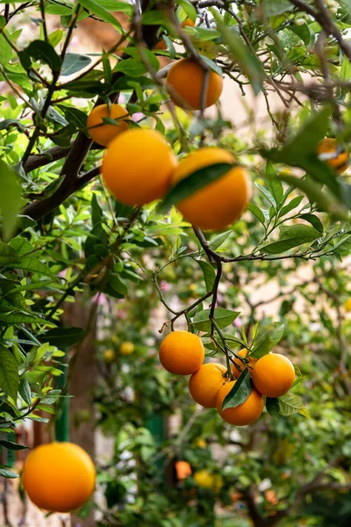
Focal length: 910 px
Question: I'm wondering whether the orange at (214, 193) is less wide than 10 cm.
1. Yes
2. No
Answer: 1

